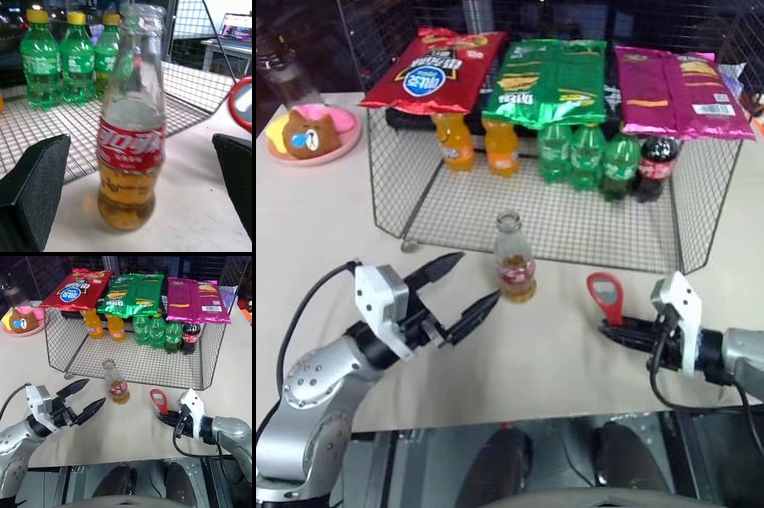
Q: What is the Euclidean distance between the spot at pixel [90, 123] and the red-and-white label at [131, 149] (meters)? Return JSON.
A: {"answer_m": 0.217}
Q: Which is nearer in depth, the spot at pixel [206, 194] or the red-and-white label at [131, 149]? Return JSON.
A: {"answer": "red-and-white label at [131, 149]"}
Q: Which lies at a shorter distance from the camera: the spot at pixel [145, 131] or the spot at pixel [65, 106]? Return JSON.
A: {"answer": "spot at pixel [145, 131]"}
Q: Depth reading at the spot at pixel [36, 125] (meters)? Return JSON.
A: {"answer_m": 0.336}
